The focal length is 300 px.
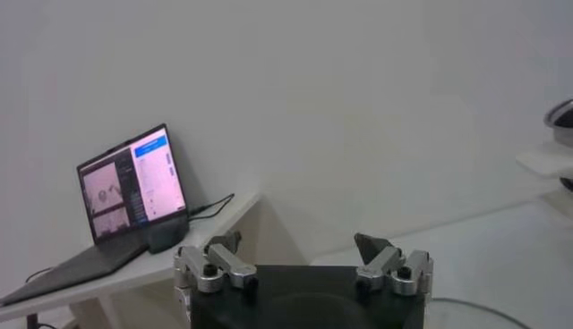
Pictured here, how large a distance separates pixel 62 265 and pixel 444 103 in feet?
3.20

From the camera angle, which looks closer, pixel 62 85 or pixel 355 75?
pixel 355 75

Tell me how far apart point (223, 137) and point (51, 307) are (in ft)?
1.54

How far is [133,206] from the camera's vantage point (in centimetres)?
80.1

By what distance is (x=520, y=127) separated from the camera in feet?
1.84

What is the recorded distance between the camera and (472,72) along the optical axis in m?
0.56

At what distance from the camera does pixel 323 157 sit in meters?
0.68

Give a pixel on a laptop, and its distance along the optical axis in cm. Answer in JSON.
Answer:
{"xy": [134, 184], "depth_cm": 79.9}

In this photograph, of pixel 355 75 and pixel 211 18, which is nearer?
pixel 355 75

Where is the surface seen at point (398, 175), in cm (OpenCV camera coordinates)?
(24.3, 2.1, 64.5)

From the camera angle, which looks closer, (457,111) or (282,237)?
(457,111)

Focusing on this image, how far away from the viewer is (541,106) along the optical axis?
1.794 ft

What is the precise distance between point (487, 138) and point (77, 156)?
3.537ft

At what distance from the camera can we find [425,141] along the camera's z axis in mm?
615

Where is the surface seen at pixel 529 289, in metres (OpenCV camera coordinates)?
(0.327, 0.167, 0.395)

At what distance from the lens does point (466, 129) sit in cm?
58.9

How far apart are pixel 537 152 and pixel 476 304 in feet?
0.73

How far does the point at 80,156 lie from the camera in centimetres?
88.0
